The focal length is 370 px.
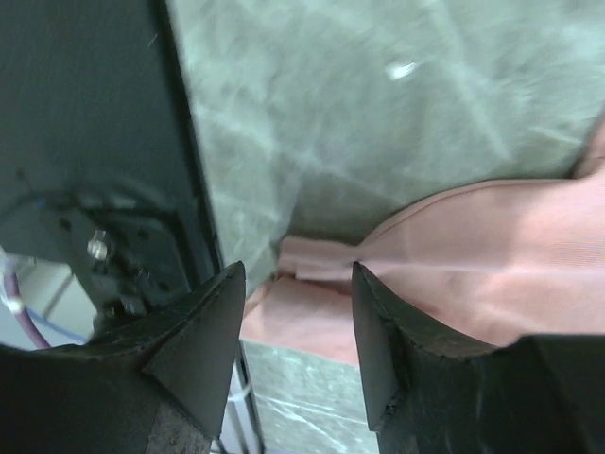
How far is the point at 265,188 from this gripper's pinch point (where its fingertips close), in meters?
0.04

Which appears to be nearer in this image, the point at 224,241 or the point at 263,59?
the point at 263,59

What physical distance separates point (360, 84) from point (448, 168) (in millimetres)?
46

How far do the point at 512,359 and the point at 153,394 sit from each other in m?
0.06

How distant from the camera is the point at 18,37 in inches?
4.95

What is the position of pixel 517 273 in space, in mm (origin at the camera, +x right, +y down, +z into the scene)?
(91, 21, 162)

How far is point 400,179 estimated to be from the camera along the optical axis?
0.14 metres

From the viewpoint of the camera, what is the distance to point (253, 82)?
12.7 centimetres

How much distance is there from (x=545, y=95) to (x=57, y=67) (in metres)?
0.17

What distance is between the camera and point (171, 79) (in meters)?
0.13

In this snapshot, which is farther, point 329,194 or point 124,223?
point 124,223

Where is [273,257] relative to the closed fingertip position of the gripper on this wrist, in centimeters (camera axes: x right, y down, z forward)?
(-1.3, -0.2, 3.9)

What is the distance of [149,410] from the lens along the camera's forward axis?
0.06 metres

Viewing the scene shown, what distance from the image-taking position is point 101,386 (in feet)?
0.17

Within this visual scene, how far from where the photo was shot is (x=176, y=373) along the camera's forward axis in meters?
0.07

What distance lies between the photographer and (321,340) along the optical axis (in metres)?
0.20

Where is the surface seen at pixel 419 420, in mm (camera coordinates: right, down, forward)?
(18, 33, 62)

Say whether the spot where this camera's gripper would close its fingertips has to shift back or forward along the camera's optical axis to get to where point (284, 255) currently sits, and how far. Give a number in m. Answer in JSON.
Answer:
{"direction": "forward", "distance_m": 0.025}

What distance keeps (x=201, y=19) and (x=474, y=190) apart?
113mm

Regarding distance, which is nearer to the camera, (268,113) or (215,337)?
(215,337)

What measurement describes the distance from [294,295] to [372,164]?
0.264 feet

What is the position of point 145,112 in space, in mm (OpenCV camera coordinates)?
(-62, -43, 140)

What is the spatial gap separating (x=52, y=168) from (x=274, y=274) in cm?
11.4

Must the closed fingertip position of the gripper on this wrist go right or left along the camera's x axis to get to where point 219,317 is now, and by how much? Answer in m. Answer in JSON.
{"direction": "left", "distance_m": 0.021}

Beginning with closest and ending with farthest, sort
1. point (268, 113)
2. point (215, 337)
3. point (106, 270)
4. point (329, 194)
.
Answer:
point (215, 337)
point (268, 113)
point (329, 194)
point (106, 270)

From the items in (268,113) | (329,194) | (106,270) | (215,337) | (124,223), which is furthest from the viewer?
(106,270)

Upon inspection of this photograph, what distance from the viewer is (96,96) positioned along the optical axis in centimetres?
13.8
